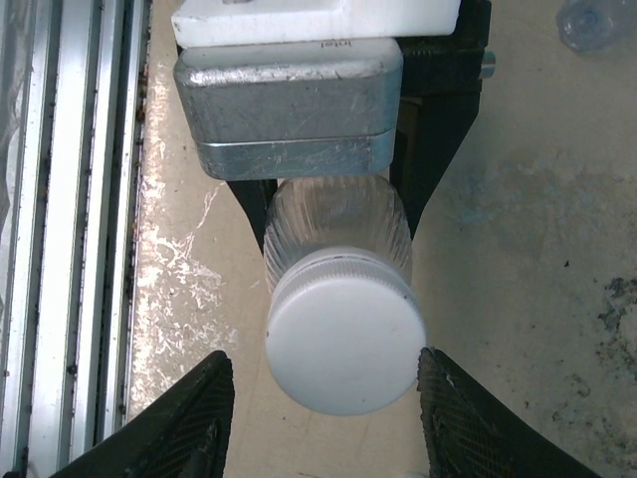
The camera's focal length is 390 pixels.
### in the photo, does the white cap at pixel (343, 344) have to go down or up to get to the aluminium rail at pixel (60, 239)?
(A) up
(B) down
(A) up

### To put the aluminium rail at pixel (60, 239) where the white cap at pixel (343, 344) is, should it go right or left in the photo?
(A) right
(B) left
(A) right

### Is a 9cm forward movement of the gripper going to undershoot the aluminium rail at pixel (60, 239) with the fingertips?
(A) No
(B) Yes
(B) Yes

